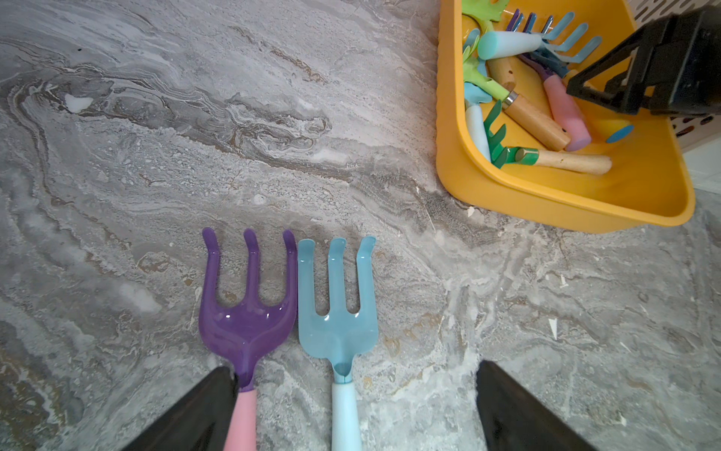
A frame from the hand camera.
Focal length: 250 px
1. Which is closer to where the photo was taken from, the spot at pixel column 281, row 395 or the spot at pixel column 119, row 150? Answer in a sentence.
In the comparison between the spot at pixel column 281, row 395 and the spot at pixel column 119, row 150, the closer to the camera is the spot at pixel column 281, row 395.
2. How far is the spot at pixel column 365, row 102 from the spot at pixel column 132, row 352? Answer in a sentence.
A string stretched from the spot at pixel column 365, row 102 to the spot at pixel column 132, row 352 would measure 29.5 cm.
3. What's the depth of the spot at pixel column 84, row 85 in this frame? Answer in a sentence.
The picture puts the spot at pixel column 84, row 85 at a depth of 22.8 cm.
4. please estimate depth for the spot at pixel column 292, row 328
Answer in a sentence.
The distance from the camera to the spot at pixel column 292, row 328 is 20.1 cm.
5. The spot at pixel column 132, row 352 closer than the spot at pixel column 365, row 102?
yes
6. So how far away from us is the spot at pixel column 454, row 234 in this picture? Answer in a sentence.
The range from the camera to the spot at pixel column 454, row 234 is 25.5 cm.
